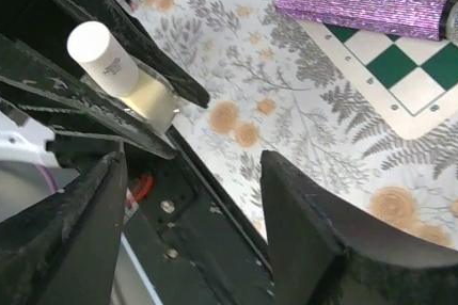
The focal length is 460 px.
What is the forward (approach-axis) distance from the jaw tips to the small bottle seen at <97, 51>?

Measured along the approach axis, the fingertips are short of the small bottle seen at <97, 51> by 0.031 meters.

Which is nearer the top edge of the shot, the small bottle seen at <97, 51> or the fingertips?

The small bottle seen at <97, 51> is nearer the top of the shot than the fingertips.

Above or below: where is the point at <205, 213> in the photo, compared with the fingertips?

In the photo, the point at <205, 213> is below the fingertips.

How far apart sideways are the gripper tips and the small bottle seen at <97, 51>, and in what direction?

Seen from the wrist camera, the small bottle seen at <97, 51> is offset from the fingertips by 0.031 meters to the left.

